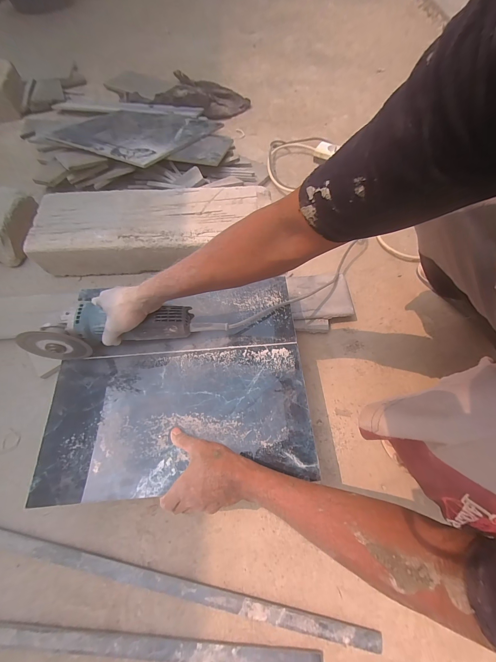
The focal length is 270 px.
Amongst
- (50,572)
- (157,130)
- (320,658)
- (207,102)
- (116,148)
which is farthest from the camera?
(207,102)

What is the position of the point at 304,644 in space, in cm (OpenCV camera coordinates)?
(8.7, 48.3, 38.8)

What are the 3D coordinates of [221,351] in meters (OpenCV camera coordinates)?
(-0.049, 0.042, 0.505)

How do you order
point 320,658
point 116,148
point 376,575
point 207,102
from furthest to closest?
1. point 207,102
2. point 116,148
3. point 320,658
4. point 376,575

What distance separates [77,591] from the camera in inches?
16.89

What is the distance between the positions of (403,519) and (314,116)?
1.288 metres

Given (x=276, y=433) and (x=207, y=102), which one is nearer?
(x=276, y=433)

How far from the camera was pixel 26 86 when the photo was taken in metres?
1.154

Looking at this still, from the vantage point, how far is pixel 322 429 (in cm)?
53.8

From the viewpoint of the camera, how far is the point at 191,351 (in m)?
0.507

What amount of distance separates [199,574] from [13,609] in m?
0.300

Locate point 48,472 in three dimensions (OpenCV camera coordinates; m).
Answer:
(-0.306, 0.221, 0.408)

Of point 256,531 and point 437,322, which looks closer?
point 256,531

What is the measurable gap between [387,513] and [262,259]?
1.062 ft

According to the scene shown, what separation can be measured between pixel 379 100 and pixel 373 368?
46.22 inches

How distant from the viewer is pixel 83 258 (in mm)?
671

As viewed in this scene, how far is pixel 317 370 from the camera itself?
1.939 ft

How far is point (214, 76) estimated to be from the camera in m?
1.303

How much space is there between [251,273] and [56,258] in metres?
0.546

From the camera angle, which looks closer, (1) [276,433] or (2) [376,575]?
(2) [376,575]

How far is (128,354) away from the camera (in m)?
0.507

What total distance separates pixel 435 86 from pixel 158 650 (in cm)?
72.3

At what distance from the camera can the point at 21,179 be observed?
984 millimetres
